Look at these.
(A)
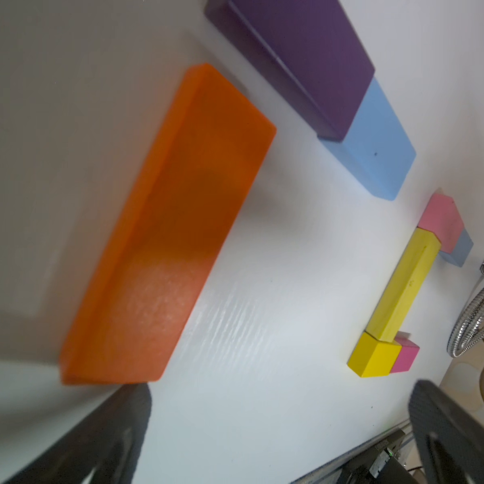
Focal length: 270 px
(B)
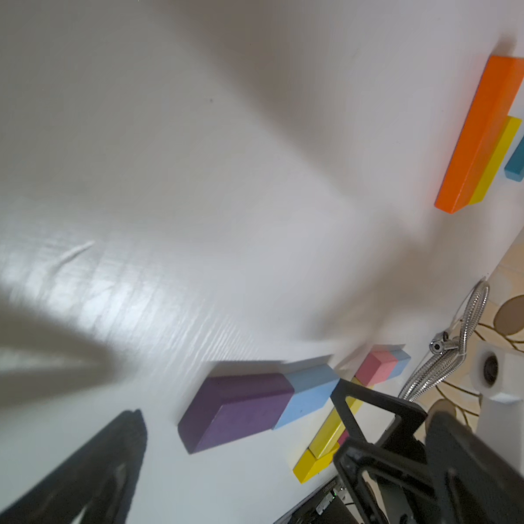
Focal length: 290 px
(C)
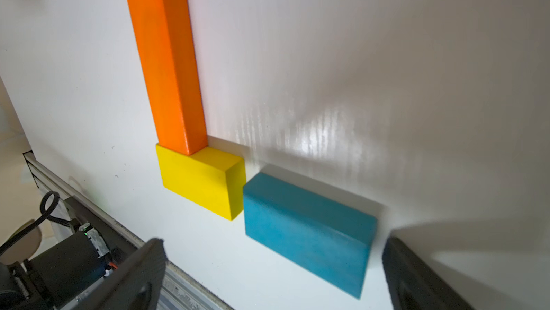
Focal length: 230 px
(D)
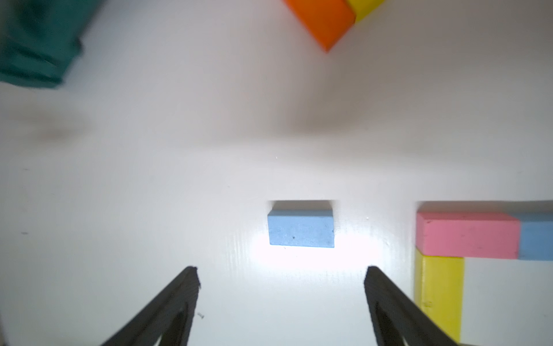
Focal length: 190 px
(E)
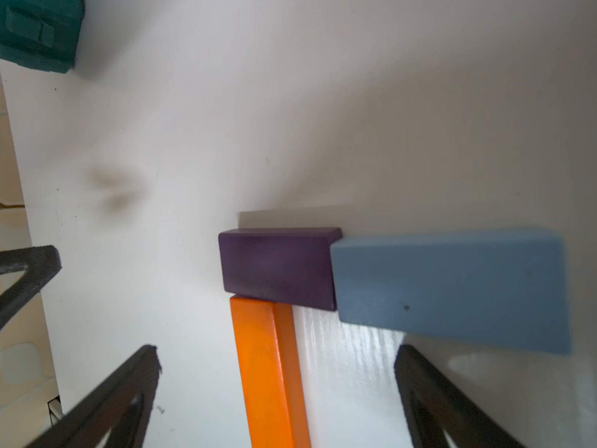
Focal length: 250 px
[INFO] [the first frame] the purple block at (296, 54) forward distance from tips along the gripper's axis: 34 mm
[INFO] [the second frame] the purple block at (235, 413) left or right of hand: left
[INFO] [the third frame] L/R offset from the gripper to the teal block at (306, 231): 15 mm right
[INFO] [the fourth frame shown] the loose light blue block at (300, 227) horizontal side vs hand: right
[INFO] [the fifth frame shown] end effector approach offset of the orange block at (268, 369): 18 mm
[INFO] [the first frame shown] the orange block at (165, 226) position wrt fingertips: 33 mm left, 57 mm up, 8 mm forward
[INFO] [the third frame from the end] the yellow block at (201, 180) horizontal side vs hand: left
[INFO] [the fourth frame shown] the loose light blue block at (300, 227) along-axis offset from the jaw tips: 73 mm
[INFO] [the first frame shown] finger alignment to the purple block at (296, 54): 5 mm right, 98 mm up
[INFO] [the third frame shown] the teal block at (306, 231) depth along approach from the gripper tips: 5 mm
